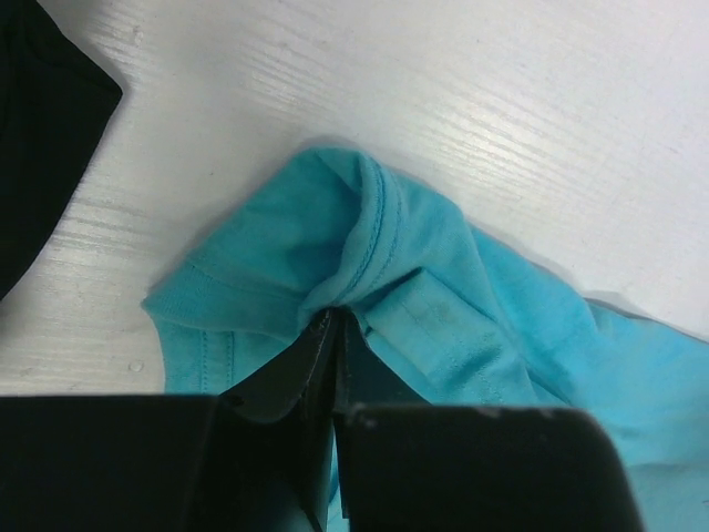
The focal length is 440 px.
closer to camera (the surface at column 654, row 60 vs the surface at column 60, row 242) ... The surface at column 60, row 242.
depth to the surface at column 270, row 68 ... 113 mm.
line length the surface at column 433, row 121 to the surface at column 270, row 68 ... 51 mm.
